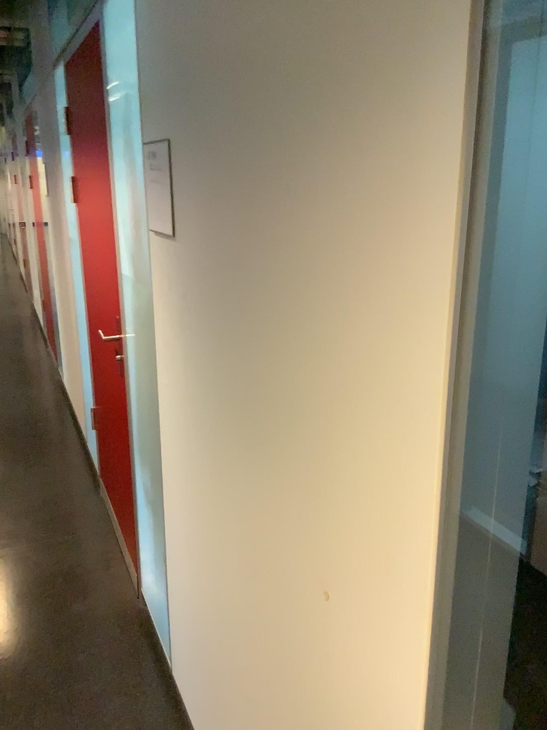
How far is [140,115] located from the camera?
66.1 inches

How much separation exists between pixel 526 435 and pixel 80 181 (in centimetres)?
237

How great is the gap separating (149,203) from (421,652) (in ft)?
4.34

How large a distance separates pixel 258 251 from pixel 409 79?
44 cm

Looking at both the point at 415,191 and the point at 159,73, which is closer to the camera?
the point at 415,191

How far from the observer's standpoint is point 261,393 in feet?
3.50

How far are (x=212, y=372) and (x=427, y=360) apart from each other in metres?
0.75

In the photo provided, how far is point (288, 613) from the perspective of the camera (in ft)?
3.51

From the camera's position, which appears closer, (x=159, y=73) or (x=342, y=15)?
(x=342, y=15)

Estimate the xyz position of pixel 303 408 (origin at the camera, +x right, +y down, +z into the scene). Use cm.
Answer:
(4, 6, 92)

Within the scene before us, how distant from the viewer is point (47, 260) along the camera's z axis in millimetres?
4627

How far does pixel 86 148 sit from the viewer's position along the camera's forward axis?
250 cm

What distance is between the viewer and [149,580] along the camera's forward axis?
235 centimetres

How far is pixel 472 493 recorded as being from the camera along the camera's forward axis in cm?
63

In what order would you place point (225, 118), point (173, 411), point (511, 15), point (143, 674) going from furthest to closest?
point (143, 674) > point (173, 411) > point (225, 118) > point (511, 15)

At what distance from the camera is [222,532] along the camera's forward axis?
4.60 ft

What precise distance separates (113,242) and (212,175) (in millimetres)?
1306

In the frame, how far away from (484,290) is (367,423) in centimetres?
24

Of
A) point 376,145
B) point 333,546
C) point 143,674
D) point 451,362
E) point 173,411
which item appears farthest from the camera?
point 143,674

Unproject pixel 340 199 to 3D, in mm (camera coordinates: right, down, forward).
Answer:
(79, -195, 752)

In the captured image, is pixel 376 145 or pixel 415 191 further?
pixel 376 145

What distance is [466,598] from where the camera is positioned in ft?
2.21

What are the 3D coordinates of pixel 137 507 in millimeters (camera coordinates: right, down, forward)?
(-495, 521, 2350)
